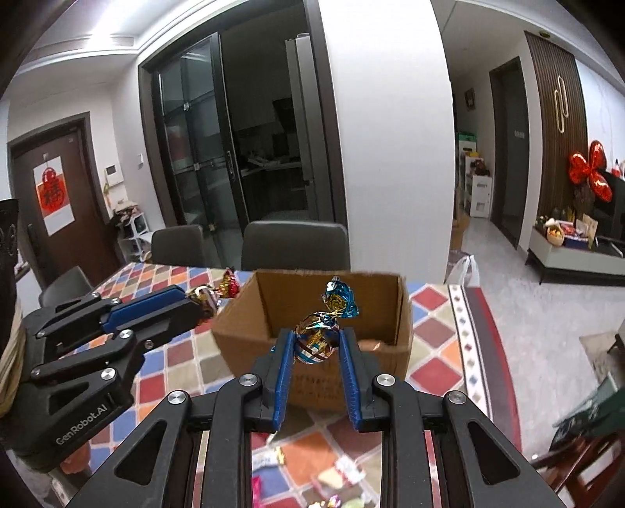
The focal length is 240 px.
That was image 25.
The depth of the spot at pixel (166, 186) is 1.68 m.
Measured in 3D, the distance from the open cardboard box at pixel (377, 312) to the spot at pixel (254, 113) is 3.80 m.
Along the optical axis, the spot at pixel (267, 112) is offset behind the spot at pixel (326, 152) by 1.79 m.
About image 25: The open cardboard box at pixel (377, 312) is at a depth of 0.36 m.
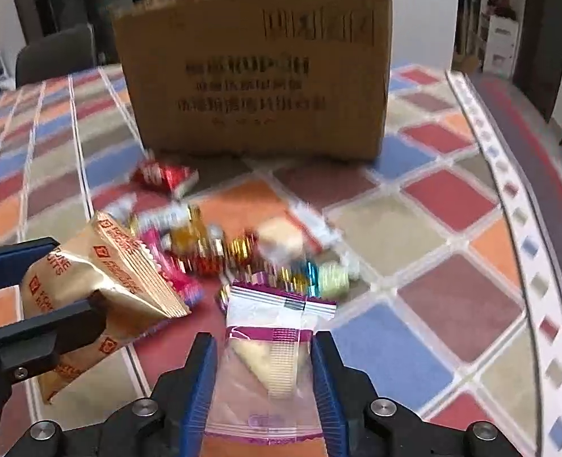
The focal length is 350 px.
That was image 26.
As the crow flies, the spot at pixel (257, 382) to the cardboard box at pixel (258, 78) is 0.23 m.
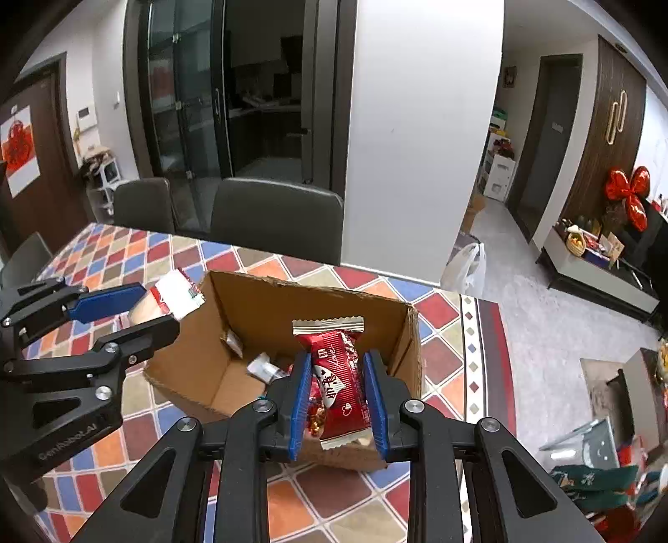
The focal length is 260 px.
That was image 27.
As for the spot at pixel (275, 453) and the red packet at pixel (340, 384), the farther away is the red packet at pixel (340, 384).
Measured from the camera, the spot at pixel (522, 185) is 2.33 m away.
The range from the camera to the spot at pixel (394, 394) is 0.08 m.
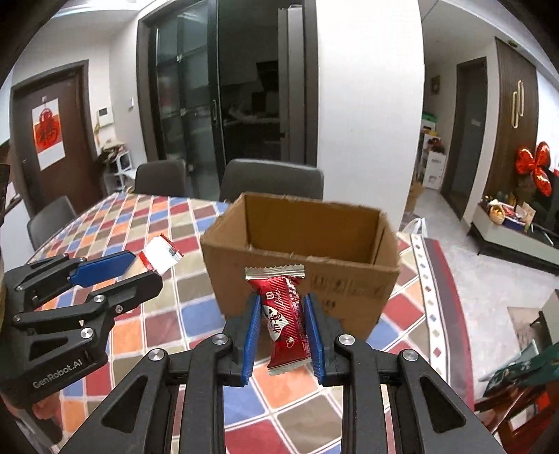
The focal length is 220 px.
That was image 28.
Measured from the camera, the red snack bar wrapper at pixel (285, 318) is 0.10 m away.
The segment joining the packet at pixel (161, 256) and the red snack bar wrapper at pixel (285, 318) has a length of 0.09 m.
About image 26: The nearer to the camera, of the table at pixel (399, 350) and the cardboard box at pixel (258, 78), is the table.
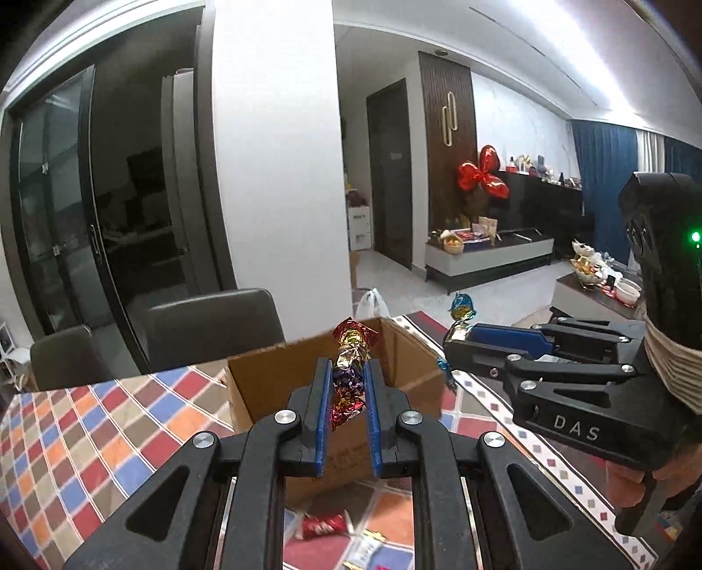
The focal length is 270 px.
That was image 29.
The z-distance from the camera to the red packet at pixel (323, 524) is 0.23 m.
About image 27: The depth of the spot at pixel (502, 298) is 1.49 m.
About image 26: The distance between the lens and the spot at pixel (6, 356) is 0.07 m.
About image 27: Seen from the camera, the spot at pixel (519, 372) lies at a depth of 1.09 m.
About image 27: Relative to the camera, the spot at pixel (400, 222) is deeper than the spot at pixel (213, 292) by 0.95 m.
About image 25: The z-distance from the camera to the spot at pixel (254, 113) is 3.06 m.
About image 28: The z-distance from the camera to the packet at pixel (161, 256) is 0.13 m.
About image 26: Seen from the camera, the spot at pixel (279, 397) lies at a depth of 0.10 m.
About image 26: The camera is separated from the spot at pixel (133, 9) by 0.23 m.
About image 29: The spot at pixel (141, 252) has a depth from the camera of 1.93 m.
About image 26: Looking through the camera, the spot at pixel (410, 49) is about 1.15 m away.
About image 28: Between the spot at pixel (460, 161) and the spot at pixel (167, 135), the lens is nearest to the spot at pixel (167, 135).
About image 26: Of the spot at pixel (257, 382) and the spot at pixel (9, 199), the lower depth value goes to the spot at pixel (257, 382).
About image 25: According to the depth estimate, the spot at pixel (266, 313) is 0.42 m from the camera.
